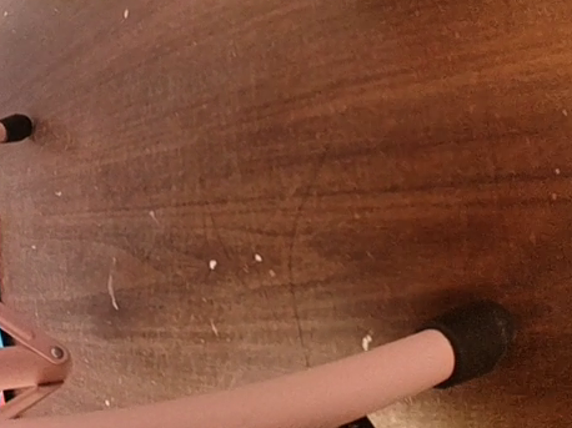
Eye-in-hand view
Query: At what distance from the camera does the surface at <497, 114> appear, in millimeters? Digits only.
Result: 110
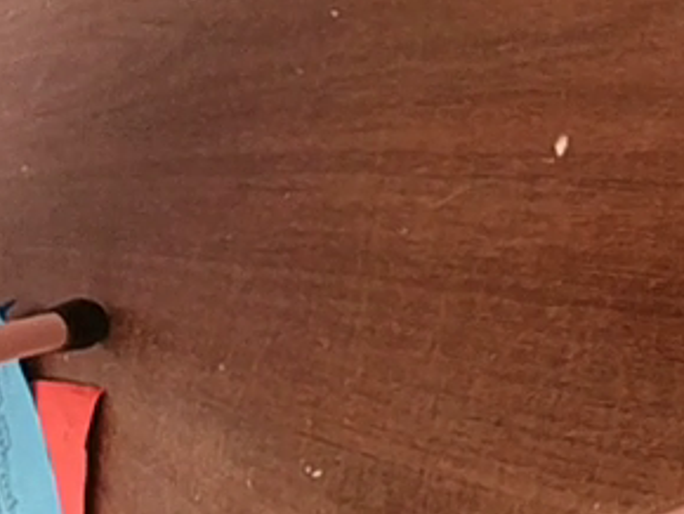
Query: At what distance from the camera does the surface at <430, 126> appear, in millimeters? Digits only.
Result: 225
